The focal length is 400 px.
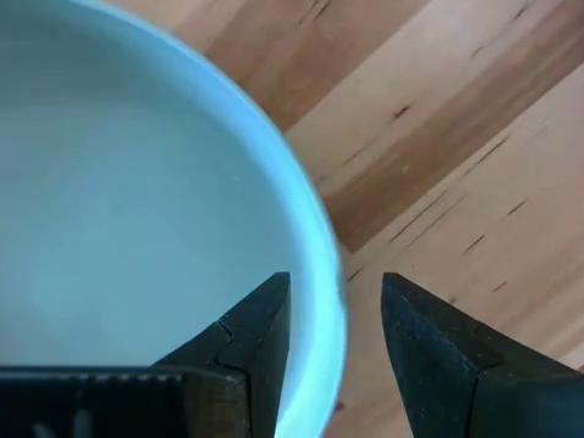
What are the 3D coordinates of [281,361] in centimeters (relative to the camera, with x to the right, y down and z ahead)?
(-0.2, 3.2, 8.8)

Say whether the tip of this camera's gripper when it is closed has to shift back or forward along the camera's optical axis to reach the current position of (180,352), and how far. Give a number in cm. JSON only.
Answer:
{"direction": "back", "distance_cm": 4.5}

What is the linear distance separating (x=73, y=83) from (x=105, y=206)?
0.125 ft

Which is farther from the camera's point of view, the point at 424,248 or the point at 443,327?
the point at 424,248

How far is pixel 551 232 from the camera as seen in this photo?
0.128 metres

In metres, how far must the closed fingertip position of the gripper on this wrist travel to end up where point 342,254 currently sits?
0.025

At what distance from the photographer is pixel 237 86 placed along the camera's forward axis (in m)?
0.114

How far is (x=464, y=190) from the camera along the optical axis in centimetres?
12.6

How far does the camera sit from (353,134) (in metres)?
0.123

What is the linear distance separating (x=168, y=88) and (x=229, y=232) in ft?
0.157

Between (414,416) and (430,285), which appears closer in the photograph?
(414,416)

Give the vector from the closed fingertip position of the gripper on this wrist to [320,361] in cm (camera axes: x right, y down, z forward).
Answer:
(-0.4, 2.9, 2.5)

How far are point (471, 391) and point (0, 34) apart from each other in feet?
0.490

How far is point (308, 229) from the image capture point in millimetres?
125

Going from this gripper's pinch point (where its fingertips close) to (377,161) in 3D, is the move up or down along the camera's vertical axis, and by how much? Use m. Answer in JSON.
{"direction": "up", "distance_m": 0.038}

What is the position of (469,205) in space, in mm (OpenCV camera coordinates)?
(58, -5, 127)

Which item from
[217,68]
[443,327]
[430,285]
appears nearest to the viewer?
[443,327]

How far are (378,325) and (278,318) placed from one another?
6.9cm

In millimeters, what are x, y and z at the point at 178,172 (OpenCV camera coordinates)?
(-36, -15, 126)

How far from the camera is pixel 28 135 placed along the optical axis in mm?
125

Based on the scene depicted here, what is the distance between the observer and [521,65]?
0.116 metres

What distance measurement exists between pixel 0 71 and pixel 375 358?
152 mm

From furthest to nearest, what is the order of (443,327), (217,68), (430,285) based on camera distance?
(430,285) → (217,68) → (443,327)

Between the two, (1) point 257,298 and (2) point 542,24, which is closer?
(1) point 257,298

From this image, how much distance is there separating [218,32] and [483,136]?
0.087 metres

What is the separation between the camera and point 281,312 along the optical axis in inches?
3.33

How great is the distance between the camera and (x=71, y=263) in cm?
13.5
